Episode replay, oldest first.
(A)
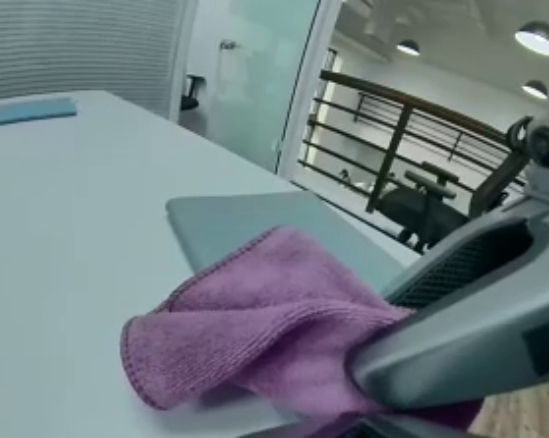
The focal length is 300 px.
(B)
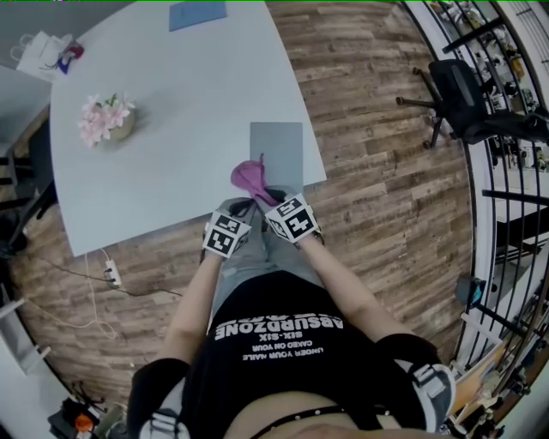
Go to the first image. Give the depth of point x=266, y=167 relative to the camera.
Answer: 2604mm
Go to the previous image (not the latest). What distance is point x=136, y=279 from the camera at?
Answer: 188mm
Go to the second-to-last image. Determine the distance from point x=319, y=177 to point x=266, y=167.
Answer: 556mm
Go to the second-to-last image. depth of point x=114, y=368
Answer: 130mm
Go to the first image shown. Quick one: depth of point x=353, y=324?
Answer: 97mm
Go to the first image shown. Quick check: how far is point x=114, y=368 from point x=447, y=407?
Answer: 148mm
